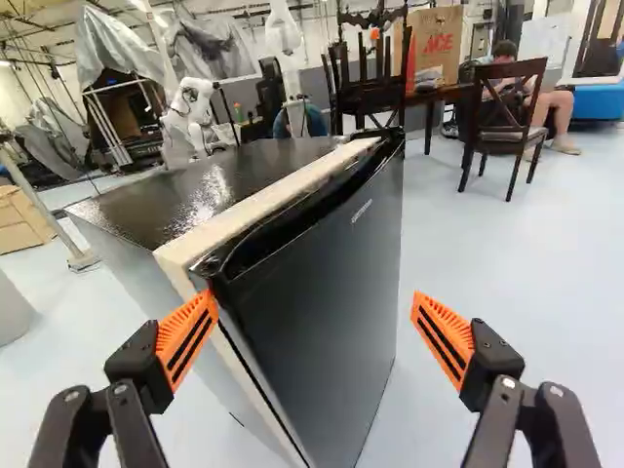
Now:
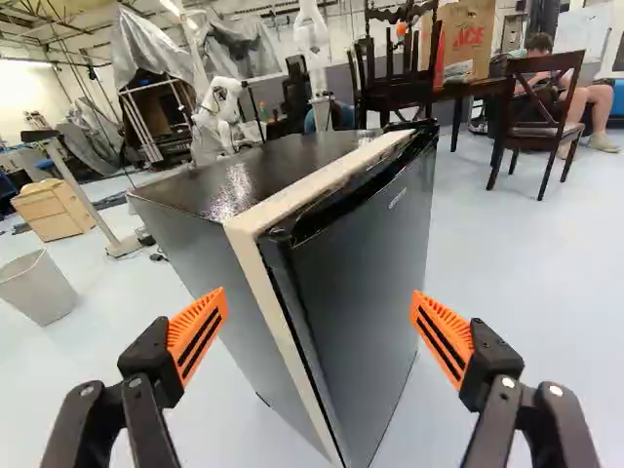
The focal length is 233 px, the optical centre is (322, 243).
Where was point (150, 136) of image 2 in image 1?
[118, 138]
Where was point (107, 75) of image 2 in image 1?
[71, 74]
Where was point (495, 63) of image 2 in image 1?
[464, 69]
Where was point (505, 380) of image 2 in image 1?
on the gripper
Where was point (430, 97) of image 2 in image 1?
[403, 101]
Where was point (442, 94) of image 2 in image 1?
[414, 98]
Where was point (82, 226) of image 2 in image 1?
[42, 236]
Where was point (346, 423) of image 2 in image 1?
[317, 449]
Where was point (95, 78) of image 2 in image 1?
[57, 77]
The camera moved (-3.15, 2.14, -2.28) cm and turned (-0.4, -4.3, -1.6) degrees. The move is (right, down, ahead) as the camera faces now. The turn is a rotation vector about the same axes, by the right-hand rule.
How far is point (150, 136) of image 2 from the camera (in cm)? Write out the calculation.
In image 1: (118, 138)
Lens distortion: small
With the camera's turn undone = (118, 138) rotated by (0.4, 4.3, 1.6) degrees = (149, 137)
Parallax in x = 149 - 150 = -1 px, too small to triangulate
Estimated depth ≈ 481.0 cm
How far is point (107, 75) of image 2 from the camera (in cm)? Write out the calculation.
In image 1: (71, 74)
Lens distortion: too large to triangulate
Estimated depth ≈ 629.8 cm
